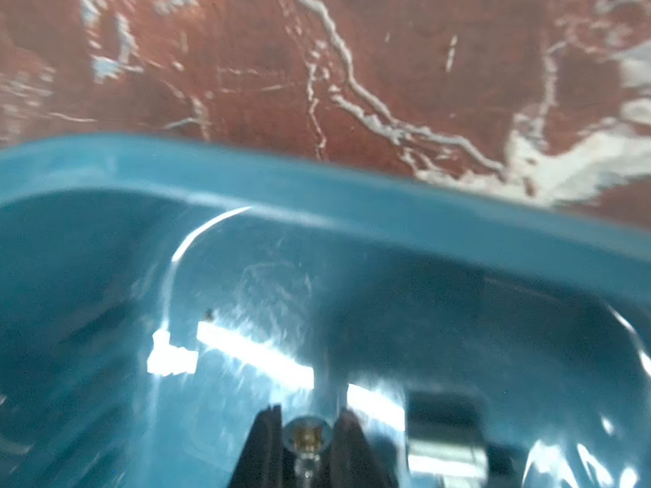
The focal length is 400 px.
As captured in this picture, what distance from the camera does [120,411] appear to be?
120 mm

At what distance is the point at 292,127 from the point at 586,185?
0.072 meters

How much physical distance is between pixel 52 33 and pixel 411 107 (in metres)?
0.102

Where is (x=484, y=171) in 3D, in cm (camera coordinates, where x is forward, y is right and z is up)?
(10.0, 3.9, 1.7)

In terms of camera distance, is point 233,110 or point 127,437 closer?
point 233,110

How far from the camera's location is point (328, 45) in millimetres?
97

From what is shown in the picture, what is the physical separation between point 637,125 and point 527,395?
0.217 feet

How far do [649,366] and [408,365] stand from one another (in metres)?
0.056

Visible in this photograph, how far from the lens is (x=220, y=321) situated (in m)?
0.116

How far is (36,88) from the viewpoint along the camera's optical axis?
0.361 feet

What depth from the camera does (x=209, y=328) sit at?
0.384ft

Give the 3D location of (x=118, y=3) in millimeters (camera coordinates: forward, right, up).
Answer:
(101, -56, 61)

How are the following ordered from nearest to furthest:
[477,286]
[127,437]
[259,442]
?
1. [259,442]
2. [477,286]
3. [127,437]

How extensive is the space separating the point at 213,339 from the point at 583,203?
4.00 inches

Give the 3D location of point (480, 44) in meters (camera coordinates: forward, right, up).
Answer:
(0.092, 0.036, 0.044)

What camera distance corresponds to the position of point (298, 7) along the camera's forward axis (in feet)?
0.312

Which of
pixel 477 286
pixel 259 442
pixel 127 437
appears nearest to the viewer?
pixel 259 442

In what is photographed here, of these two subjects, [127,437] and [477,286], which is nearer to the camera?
[477,286]

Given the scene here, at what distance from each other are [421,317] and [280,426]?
44 millimetres

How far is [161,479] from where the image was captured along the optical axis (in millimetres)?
131

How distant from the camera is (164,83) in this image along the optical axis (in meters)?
0.104

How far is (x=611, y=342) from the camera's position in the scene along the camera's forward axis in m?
0.103

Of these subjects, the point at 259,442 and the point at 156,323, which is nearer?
the point at 259,442
